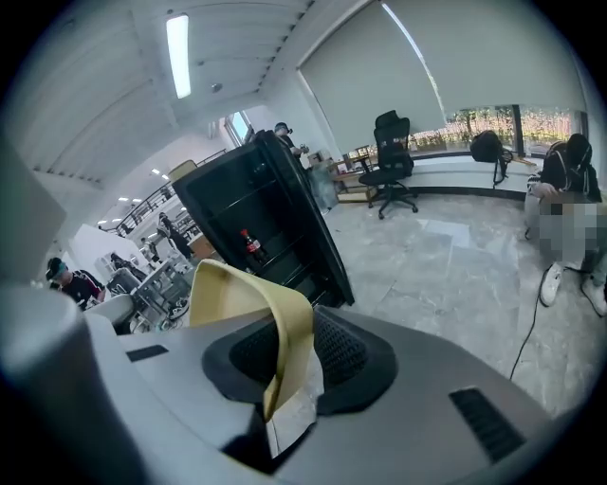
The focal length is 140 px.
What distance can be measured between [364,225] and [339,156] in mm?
1375

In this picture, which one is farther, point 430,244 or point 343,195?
point 343,195

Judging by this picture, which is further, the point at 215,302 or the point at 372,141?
the point at 372,141

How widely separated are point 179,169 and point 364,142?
2099 millimetres

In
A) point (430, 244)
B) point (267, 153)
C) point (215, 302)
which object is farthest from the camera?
point (430, 244)

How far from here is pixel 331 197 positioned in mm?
2266

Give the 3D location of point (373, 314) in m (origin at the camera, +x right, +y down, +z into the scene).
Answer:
(0.401, 0.432, 0.723)

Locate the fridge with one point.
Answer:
[255, 212]

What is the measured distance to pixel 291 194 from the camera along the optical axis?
0.522 metres

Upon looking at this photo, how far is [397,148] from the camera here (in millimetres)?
1237

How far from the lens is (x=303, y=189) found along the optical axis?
1.711 feet

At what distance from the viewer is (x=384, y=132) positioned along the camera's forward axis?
127.3 cm

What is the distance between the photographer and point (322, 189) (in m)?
2.193

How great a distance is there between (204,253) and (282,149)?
2250 mm

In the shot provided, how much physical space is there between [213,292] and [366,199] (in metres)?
2.080

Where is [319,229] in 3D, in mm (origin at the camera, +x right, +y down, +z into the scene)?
(66, -41, 600)

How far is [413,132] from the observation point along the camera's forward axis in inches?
43.54

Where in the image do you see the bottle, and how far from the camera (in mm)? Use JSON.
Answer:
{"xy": [251, 248], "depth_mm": 541}

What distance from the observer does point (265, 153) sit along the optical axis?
45.3 cm
